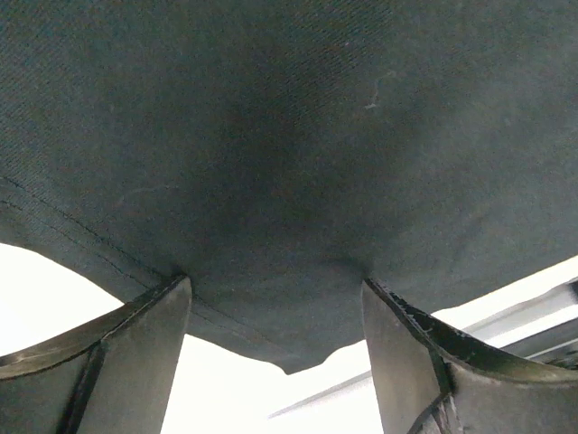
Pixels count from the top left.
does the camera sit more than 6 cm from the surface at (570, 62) yes
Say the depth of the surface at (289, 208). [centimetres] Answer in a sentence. The distance between the lens and the surface at (289, 208) is 12.1 cm.
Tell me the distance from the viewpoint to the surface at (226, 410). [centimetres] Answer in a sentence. In this image, the depth of the surface at (226, 410) is roughly 26.7 cm.
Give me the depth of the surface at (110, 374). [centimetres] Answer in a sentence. Along the camera's viewing axis, the surface at (110, 374) is 8.2 cm out.
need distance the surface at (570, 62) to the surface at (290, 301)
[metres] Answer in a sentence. Taking depth into account, the surface at (570, 62) and the surface at (290, 301) are 0.118 m apart.
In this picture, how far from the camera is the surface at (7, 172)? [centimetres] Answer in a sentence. The z-distance from the camera to the surface at (7, 172) is 10.1 cm.
